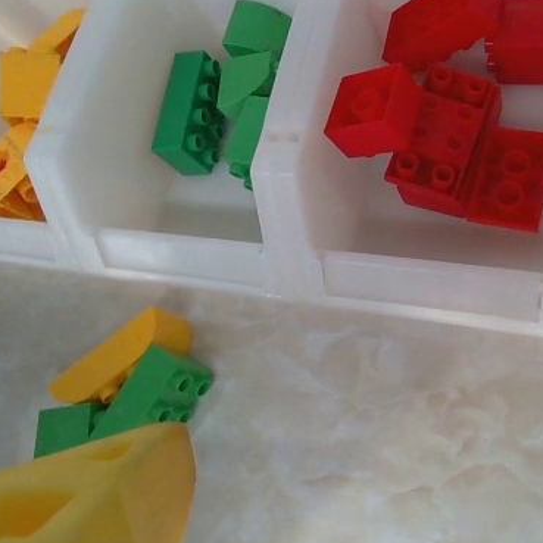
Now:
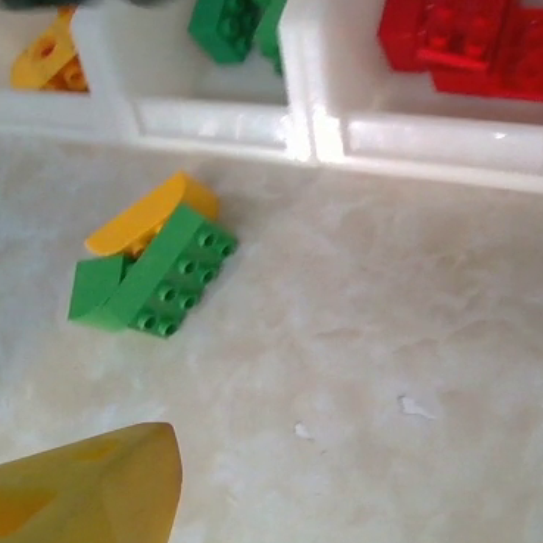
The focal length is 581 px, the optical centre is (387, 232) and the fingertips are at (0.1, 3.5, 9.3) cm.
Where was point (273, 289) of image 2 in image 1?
[254, 429]
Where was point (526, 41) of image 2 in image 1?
[504, 163]
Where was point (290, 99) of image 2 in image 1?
[265, 237]
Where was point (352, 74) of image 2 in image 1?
[327, 206]
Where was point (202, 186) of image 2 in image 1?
[173, 313]
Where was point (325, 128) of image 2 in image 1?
[304, 267]
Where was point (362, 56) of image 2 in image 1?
[336, 184]
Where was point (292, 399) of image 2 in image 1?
out of view
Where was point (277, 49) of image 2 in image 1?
[249, 175]
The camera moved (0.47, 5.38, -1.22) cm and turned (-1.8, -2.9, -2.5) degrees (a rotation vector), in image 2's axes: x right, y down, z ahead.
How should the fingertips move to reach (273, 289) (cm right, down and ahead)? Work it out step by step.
Match in image 1: (254, 429)
Lens distortion: small
With the camera's turn undone = (254, 429) rotated by (1.8, 2.9, 2.5) degrees = (278, 402)
Shift in y = 402 − 289 = 113 px
Pixels from centre = 402 − 232 = 170 px
Depth = (focal length × move down − pixels from centre × move ahead) / shift = (581 × 5.38 − 170 × (-1.22)) / 113 = (3125.78 − (-207.4)) / 113 = 3333.18 / 113 = 29.5 cm
Right of the camera = (x − centre x) × depth / focal length = (273 − 387) × 29.5 / 581 = -5.8 cm
Down from the camera = (y − centre y) × depth / focal length = (289 − 232) × 29.5 / 581 = 2.9 cm
Offset = (right, down, depth) − fingertips = (-5.8, 2.9, 29.5) − (0.1, 3.5, 9.3) = (-5.9, -0.6, 20.2) cm
Between the fingers? no
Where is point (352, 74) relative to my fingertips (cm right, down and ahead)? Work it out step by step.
Match in image 1: (327, 206)
Lens distortion: small
With the camera's turn undone = (327, 206) rotated by (1.8, 2.9, 2.5) degrees = (358, 186)
Shift in y = 186 − 74 = 112 px
Pixels from centre = 186 − 232 = -46 px
Depth = (focal length × move down − pixels from centre × move ahead) / shift = (581 × 5.38 − (-46) × (-1.22)) / 112 = (3125.78 − 56.12) / 112 = 3069.66 / 112 = 27.4 cm
Right of the camera = (x − centre x) × depth / focal length = (352 − 387) × 27.4 / 581 = -1.7 cm
Down from the camera = (y − centre y) × depth / focal length = (74 − 232) × 27.4 / 581 = -7.5 cm
Offset = (right, down, depth) − fingertips = (-1.7, -7.5, 27.4) − (0.1, 3.5, 9.3) = (-1.8, -11.0, 18.1) cm
Between the fingers? no
